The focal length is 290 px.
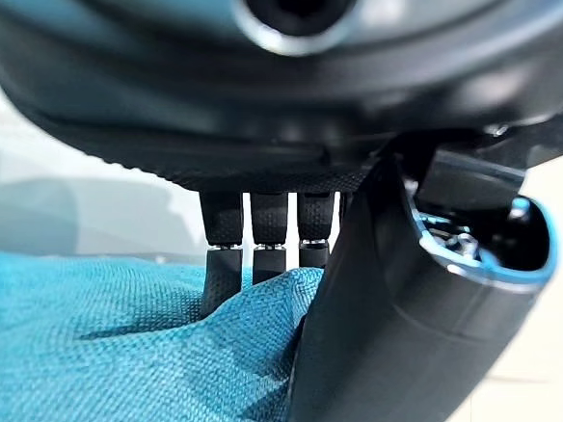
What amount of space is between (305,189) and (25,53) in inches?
2.83

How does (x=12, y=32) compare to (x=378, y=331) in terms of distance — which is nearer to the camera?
(x=12, y=32)

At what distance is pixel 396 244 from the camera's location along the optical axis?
6.2 cm

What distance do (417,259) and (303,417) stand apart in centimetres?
6.8

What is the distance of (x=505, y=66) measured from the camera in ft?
0.156

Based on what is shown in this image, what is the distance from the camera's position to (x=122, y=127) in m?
0.063

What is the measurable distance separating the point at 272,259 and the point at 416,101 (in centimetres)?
10.4

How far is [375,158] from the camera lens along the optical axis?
71 millimetres

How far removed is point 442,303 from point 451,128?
0.036 meters

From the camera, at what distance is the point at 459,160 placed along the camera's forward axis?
2.45 inches

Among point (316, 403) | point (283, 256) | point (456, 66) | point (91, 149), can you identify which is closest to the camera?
point (456, 66)

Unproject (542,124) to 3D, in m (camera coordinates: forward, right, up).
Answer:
(0.061, 0.056, 0.019)

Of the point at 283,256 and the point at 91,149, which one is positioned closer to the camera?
the point at 91,149

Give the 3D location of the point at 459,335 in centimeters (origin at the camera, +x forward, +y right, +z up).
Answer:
(6.0, 3.8, -2.7)

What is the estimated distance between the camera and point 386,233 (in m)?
0.065

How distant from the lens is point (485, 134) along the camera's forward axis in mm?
61

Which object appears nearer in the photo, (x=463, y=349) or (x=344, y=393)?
(x=463, y=349)

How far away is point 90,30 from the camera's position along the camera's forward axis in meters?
0.048

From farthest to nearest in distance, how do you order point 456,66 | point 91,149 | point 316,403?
point 316,403
point 91,149
point 456,66

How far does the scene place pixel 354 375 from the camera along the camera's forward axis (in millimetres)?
78

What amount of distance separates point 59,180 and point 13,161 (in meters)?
0.031

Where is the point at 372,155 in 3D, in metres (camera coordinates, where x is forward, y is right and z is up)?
(0.070, 0.022, 0.013)
